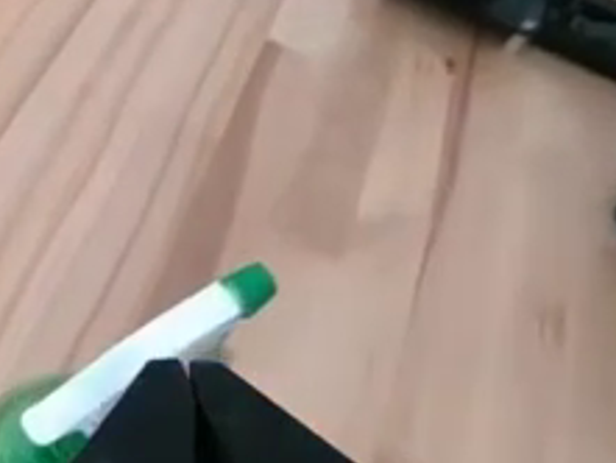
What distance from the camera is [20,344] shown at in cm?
43.3

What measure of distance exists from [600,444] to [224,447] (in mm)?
496

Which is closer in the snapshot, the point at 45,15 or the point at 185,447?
the point at 185,447

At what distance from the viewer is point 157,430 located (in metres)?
0.08

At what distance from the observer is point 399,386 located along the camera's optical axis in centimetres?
50.9

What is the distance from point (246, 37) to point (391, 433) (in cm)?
28.3

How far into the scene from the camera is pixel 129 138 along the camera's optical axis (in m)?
0.53

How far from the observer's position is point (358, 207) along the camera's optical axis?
572mm

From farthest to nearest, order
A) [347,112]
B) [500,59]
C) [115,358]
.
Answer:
[500,59] > [347,112] > [115,358]

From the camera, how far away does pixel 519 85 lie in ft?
2.29

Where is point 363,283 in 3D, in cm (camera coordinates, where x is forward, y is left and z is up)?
(53.8, -2.9, -3.0)

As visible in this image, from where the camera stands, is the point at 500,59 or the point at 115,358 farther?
the point at 500,59

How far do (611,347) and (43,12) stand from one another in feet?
1.33

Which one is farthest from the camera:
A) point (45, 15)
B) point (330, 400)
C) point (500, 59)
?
point (500, 59)

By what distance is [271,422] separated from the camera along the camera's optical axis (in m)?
0.09

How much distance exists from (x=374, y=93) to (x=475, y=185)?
0.295 ft

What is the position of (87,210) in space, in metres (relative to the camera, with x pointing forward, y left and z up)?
(0.493, 0.123, 0.012)

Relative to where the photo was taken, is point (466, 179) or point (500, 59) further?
point (500, 59)

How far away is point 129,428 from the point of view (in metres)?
0.08

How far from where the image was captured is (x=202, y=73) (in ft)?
1.92

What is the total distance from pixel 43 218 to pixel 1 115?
7.5cm

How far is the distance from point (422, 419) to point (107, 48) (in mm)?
294

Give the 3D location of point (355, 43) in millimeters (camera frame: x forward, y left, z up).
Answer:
(659, -29, 132)
